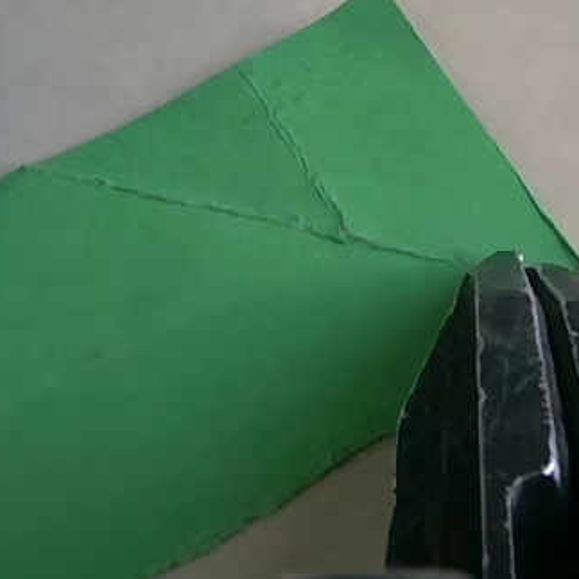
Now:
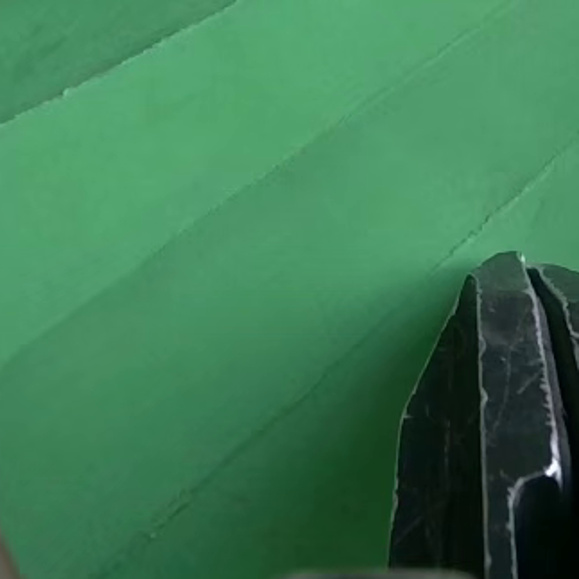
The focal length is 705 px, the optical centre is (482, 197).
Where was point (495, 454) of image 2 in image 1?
on the gripper
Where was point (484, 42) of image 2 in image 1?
hidden
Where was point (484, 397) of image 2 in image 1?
on the gripper
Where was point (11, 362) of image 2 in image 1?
out of view
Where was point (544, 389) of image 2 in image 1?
on the gripper
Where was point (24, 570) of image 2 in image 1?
out of view
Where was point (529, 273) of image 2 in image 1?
on the gripper
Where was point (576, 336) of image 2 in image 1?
on the gripper
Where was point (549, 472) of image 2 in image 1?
on the gripper
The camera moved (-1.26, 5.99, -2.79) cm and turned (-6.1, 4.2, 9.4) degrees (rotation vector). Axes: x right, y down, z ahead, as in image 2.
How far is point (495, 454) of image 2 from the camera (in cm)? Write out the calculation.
Same point in image 1: it moves with the camera, so can't triangulate
Estimated depth ≈ 5.8 cm
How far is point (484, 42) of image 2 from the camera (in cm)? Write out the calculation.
Same point in image 1: hidden, so can't triangulate
Estimated depth ≈ 12.5 cm
